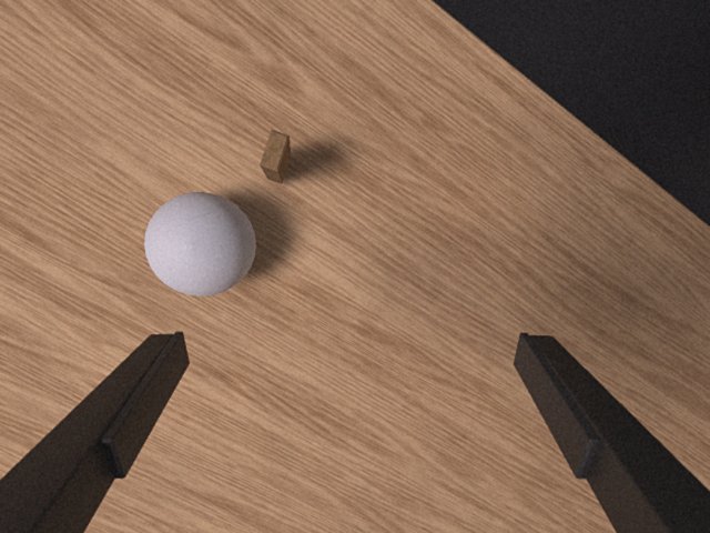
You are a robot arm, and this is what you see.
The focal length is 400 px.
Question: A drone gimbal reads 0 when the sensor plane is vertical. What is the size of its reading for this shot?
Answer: 80°

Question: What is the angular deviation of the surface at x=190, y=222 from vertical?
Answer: 66°

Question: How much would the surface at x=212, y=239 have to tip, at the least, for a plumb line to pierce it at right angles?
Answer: 23°

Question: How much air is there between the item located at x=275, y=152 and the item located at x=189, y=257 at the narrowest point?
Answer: 2 cm

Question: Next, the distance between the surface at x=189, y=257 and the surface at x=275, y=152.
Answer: 6 cm

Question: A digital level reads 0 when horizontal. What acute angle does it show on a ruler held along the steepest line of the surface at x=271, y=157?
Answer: 1°

